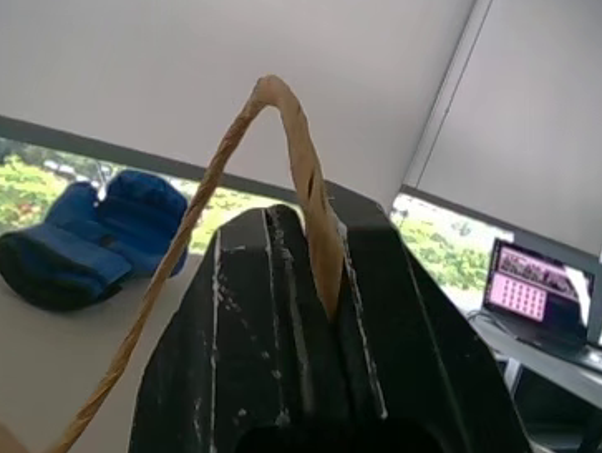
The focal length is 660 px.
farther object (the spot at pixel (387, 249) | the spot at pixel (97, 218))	The spot at pixel (97, 218).
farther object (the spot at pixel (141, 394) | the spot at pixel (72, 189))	The spot at pixel (72, 189).
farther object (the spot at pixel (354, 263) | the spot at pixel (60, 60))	The spot at pixel (60, 60).
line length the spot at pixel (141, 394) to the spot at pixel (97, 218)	74.8 centimetres.
